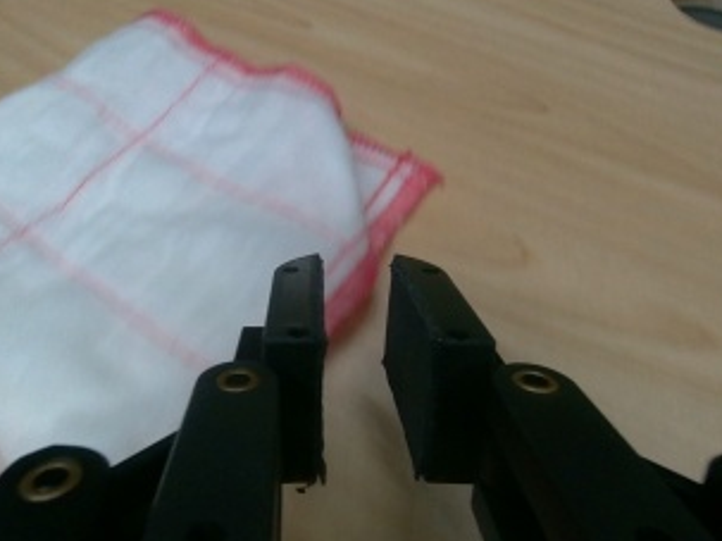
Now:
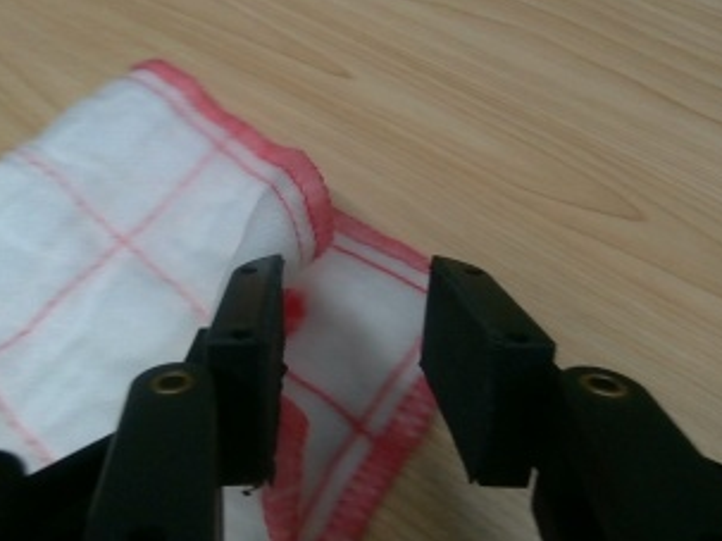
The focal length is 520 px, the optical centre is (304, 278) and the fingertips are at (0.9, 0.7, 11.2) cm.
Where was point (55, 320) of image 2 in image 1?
[89, 192]
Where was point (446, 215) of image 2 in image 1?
[392, 117]
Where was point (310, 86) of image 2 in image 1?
[280, 34]
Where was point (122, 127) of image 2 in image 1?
[132, 57]
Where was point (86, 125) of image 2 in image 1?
[102, 57]
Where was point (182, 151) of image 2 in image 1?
[181, 71]
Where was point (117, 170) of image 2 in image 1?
[130, 87]
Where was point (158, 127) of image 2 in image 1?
[160, 56]
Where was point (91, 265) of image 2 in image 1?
[115, 153]
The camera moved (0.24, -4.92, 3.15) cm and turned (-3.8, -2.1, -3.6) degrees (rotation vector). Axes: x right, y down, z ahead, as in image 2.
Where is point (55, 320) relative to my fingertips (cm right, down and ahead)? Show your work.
In image 1: (89, 192)
Lens distortion: small
Without the rotation = (89, 192) rotated by (3.8, 2.1, 3.6) degrees = (115, 145)
Disparity in y = 145 - 320 = -175 px
Pixels from centre = 145 - 278 = -133 px
Depth = (focal length · move down - pixels from centre · move ahead) / disparity = (520 · (-4.92) - (-133) · 3.15) / (-175) = (-2558.4 - (-418.95)) / (-175) = -2139.45 / (-175) = 12.2 cm
Right of the camera = (x - centre x) · depth / focal length = (55 - 304) · 12.2 / 520 = -5.8 cm
Down from the camera = (y - centre y) · depth / focal length = (320 - 278) · 12.2 / 520 = 1.0 cm
From the fingertips = (right, down, depth) - fingertips = (-5.8, 1.0, 12.2) - (0.9, 0.7, 11.2) = (-6.7, 0.3, 1.0) cm
Between the fingers? no
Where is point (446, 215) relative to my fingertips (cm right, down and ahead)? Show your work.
In image 1: (392, 117)
Lens distortion: small
Without the rotation = (392, 117) rotated by (3.8, 2.1, 3.6) degrees = (425, 84)
Disparity in y = 84 - 215 = -131 px
Pixels from centre = 84 - 278 = -194 px
Depth = (focal length · move down - pixels from centre · move ahead) / disparity = (520 · (-4.92) - (-194) · 3.15) / (-131) = (-2558.4 - (-611.1)) / (-131) = -1947.3 / (-131) = 14.9 cm
Right of the camera = (x - centre x) · depth / focal length = (446 - 304) · 14.9 / 520 = 4.1 cm
Down from the camera = (y - centre y) · depth / focal length = (215 - 278) · 14.9 / 520 = -1.8 cm
From the fingertips = (right, down, depth) - fingertips = (4.1, -1.8, 14.9) - (0.9, 0.7, 11.2) = (3.2, -2.5, 3.7) cm
Between the fingers? no
